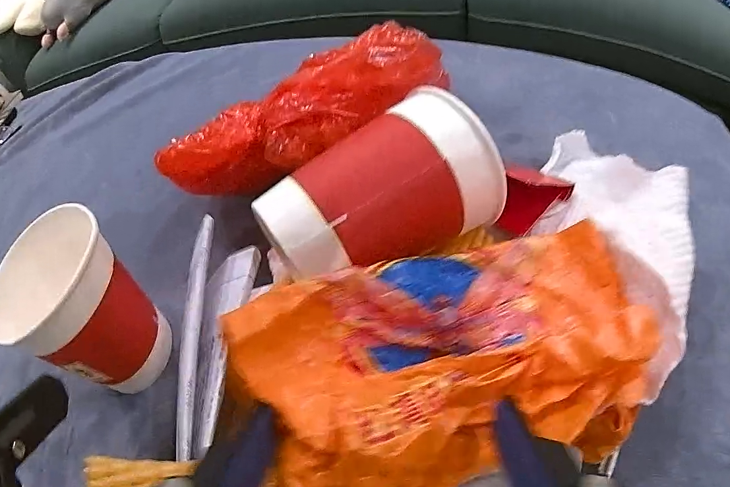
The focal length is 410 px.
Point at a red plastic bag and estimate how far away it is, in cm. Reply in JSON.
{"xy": [243, 151], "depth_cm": 18.6}
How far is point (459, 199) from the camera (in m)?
0.147
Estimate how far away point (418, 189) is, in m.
0.140
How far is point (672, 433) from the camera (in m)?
0.150
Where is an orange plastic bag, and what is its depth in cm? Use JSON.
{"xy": [386, 368], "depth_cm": 11.7}
